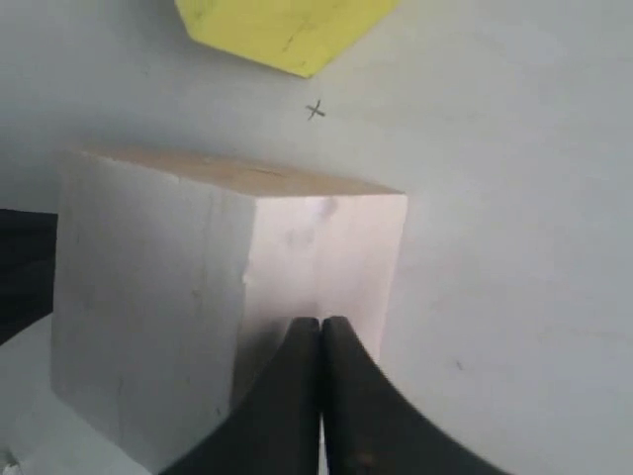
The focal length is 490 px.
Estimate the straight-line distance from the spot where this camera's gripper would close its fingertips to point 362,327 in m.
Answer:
0.04

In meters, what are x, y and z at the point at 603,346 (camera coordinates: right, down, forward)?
(0.082, 0.036, 0.140)

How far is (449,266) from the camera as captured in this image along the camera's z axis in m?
0.16

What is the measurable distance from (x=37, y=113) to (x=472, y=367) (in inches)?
11.33

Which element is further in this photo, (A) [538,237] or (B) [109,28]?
(B) [109,28]

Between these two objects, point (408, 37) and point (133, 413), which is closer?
point (133, 413)

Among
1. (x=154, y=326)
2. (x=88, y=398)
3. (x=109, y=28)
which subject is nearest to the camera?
(x=154, y=326)

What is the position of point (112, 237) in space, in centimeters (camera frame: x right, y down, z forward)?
(-5.9, 0.5, 14.3)

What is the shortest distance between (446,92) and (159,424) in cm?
13.2

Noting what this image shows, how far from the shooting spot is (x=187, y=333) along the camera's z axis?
0.12 metres

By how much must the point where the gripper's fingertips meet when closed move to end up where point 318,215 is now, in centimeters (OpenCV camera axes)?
(0.0, -3.5, 0.5)

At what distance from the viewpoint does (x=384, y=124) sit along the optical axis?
174mm

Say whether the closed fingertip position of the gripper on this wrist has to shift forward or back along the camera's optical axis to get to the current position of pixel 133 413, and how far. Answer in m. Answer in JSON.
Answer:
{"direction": "forward", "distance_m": 0.019}

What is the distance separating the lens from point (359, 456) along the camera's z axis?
0.06 m

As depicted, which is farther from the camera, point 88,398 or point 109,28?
point 109,28

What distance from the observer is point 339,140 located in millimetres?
185

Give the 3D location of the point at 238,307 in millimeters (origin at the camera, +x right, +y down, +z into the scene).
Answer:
(-17, 20, 111)

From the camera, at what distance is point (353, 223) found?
14.1 cm

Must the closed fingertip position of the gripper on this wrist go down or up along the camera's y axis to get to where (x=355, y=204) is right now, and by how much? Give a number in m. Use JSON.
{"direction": "up", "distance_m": 0.038}

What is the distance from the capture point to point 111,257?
0.14 m

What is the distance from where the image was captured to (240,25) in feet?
0.47

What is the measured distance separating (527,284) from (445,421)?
0.184 ft

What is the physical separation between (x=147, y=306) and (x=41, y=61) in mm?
236

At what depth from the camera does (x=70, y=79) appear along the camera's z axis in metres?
0.28

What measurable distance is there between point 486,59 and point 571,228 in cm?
5.7

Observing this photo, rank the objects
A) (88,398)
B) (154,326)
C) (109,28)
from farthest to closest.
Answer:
(109,28) → (88,398) → (154,326)

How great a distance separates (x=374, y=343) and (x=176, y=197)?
91 millimetres
